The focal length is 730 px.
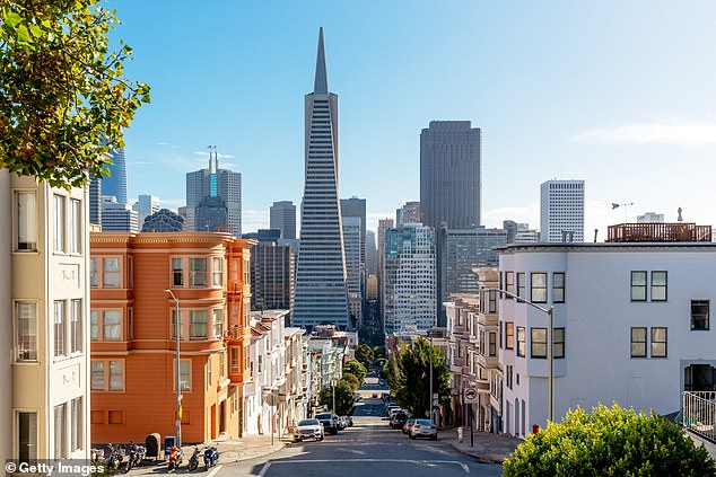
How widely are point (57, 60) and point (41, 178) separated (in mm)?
2130

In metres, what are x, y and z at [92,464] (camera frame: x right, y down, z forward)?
(-7.69, 6.53, 21.19)

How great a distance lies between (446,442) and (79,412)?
1084 inches

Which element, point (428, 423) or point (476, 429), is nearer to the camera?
point (428, 423)

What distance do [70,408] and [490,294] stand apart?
34.6 meters

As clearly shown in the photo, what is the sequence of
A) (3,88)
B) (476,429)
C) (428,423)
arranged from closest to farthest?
(3,88)
(428,423)
(476,429)

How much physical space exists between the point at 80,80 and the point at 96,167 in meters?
1.60

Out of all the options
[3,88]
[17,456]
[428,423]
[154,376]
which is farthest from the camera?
[428,423]

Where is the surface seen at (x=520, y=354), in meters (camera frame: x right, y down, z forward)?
(8.92, 6.40, 40.31)

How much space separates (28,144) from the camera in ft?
41.7

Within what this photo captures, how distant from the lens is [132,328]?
39.3 m

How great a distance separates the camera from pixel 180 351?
38406 mm

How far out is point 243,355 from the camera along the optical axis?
4581cm

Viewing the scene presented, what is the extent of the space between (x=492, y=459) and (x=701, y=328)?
14382 millimetres

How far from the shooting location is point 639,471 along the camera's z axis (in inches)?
643

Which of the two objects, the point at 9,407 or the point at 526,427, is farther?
the point at 526,427

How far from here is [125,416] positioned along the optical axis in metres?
38.8

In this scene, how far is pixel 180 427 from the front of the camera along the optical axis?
34875 millimetres

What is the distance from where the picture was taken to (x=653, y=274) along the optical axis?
130ft

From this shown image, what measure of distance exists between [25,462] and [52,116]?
9244 millimetres

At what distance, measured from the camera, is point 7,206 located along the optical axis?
17.5 metres

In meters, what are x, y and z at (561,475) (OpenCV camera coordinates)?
(4.82, 5.61, 17.33)
